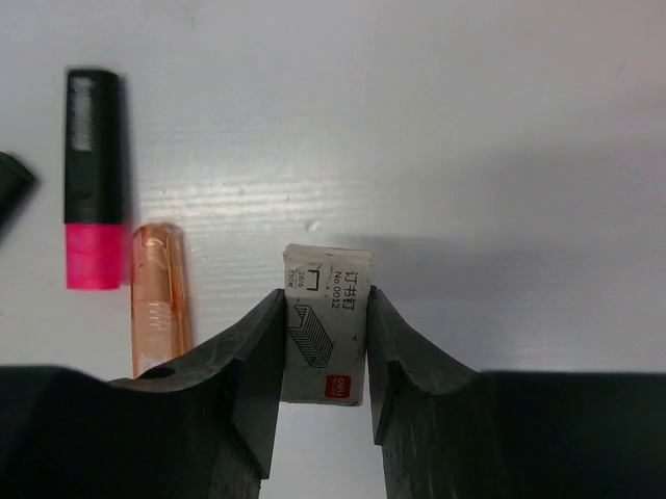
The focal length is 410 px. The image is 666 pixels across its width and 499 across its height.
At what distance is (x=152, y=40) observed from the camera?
0.634ft

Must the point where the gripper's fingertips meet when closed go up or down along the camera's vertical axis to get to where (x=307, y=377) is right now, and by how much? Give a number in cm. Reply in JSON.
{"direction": "down", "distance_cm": 2.4}

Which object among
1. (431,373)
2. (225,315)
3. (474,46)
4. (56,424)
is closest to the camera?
(56,424)

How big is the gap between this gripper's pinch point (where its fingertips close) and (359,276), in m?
0.023

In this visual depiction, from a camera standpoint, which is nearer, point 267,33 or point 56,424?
point 56,424

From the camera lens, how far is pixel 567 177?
7.26 inches

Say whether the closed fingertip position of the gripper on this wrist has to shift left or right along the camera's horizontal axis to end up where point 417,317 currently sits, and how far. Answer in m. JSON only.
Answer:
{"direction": "right", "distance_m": 0.042}

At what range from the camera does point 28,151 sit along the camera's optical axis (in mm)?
204

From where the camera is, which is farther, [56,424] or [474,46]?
[474,46]

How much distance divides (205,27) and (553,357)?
22.7 centimetres

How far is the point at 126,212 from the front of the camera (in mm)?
203

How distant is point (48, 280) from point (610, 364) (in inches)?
11.15

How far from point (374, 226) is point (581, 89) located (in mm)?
110

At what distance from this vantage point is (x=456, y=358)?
197 millimetres

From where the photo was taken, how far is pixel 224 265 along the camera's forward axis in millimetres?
202

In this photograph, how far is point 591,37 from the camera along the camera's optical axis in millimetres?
178

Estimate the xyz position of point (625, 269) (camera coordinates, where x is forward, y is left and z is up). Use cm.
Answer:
(18.6, -13.1, -1.1)

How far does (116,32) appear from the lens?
7.65 inches

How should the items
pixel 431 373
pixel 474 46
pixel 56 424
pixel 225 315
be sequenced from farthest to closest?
pixel 225 315, pixel 474 46, pixel 431 373, pixel 56 424

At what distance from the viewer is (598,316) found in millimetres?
190

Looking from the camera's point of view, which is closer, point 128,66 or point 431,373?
point 431,373

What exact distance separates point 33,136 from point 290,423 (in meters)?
0.194

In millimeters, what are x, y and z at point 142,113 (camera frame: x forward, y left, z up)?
(197, 97, 65)

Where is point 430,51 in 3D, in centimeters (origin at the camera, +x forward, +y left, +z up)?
(18.4, -4.0, 8.8)

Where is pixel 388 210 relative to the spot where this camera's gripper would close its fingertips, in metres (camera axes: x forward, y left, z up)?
(0.043, -0.028, 0.036)

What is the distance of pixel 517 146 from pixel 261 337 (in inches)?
5.84

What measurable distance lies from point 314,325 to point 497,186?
111 mm
